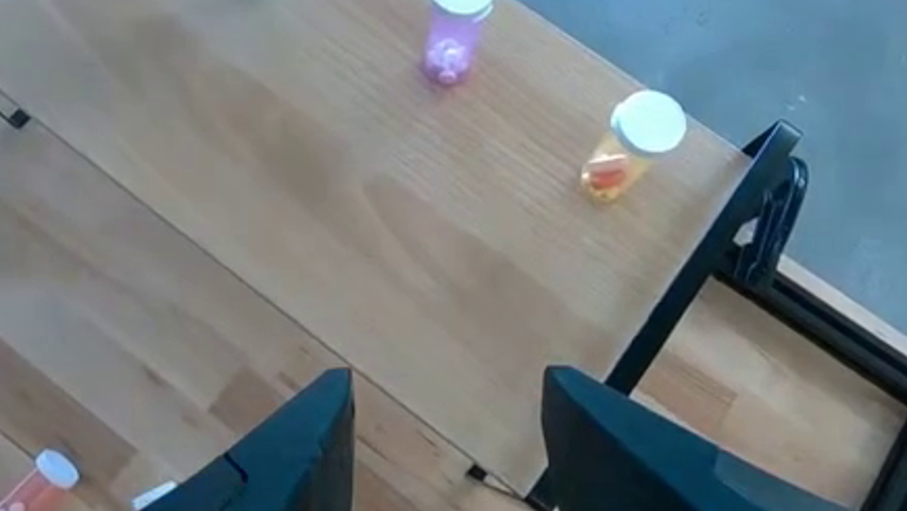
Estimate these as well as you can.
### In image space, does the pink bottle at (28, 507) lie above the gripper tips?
no

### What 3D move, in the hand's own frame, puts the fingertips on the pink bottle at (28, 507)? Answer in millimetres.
237 mm left, 222 mm down, 239 mm forward

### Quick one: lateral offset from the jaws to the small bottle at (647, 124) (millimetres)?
86 mm right

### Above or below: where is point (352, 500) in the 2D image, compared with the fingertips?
below

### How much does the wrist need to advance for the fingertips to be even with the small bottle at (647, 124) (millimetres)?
169 mm

